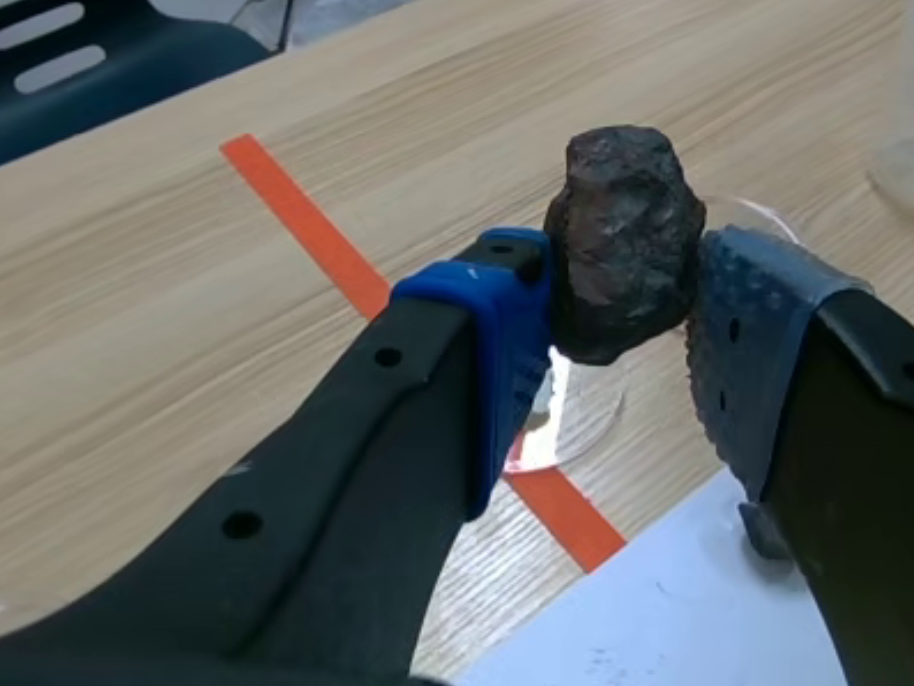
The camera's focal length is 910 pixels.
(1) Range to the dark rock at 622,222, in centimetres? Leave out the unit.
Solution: 13.9
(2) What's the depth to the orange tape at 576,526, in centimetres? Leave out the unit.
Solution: 34.3
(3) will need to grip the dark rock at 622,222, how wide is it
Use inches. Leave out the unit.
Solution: 0.9
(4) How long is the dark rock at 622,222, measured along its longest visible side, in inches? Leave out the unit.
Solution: 1.5
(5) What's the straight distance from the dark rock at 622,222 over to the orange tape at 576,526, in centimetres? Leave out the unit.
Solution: 23.1
